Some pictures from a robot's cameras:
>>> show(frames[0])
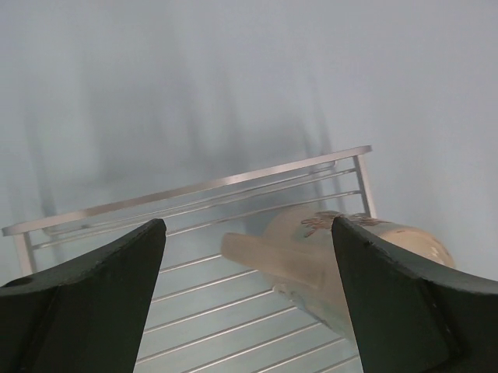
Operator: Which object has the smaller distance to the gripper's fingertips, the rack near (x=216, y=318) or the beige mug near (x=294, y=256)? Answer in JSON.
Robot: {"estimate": "beige mug"}
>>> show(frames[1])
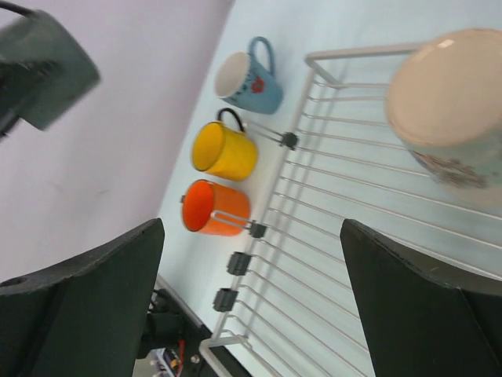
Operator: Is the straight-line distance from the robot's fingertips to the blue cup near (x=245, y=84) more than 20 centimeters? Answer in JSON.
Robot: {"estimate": true}
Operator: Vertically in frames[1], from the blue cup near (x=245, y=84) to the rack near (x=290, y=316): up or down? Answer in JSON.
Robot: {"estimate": "down"}
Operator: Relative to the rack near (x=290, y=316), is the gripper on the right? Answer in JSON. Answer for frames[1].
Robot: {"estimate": false}
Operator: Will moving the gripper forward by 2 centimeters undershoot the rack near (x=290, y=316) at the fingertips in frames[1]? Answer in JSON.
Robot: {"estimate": true}
